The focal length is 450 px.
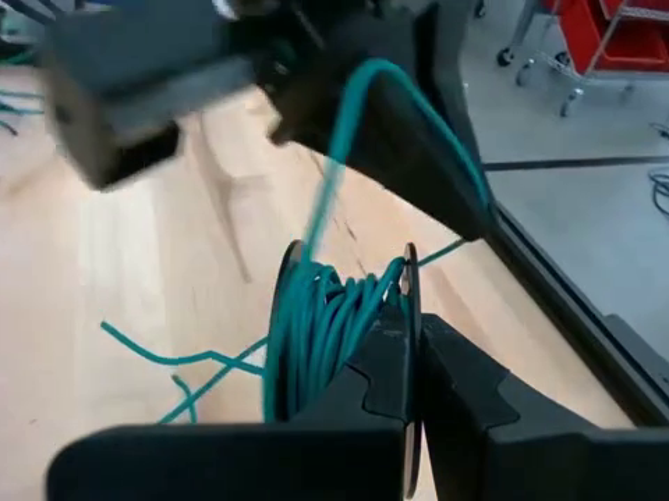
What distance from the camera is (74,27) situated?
0.309 feet

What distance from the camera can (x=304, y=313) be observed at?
115 millimetres

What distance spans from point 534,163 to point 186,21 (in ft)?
7.413

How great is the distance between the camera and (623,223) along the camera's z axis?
6.020 feet

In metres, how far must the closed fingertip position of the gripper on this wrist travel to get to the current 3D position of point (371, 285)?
0.017

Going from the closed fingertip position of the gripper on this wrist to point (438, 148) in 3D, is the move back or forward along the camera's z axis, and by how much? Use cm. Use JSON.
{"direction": "forward", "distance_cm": 3.8}

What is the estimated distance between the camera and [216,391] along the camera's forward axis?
22.3 cm

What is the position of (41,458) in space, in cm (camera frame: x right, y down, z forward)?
(-11.9, 8.5, 19.2)

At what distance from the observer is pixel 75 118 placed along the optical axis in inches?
4.12

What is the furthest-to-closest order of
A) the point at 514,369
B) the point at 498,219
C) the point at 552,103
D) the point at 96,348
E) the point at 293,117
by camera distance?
the point at 552,103, the point at 498,219, the point at 514,369, the point at 96,348, the point at 293,117

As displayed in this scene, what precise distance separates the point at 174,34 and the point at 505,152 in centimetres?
225.4

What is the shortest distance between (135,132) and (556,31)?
3417 mm

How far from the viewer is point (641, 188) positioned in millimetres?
2089

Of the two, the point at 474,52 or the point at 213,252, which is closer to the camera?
the point at 213,252

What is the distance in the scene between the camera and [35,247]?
0.895 feet

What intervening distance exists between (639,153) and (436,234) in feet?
8.753

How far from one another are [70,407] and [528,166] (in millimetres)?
2184

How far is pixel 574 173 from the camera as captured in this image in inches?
82.59

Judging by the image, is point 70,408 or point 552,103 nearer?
point 70,408

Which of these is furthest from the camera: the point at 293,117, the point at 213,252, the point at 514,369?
the point at 213,252

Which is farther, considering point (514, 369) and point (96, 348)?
point (514, 369)

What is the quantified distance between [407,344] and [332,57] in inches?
3.31

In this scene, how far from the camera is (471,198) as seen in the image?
0.152 metres

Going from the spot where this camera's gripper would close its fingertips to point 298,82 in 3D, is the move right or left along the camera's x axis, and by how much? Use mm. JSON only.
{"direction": "left", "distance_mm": 30}

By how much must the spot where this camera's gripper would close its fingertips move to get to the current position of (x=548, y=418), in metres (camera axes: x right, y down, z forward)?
(0.009, 0.003, -0.050)

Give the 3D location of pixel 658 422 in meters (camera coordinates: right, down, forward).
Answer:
(0.174, 0.093, 0.227)

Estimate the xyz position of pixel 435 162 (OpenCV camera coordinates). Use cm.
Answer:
(3.3, -2.9, 14.5)
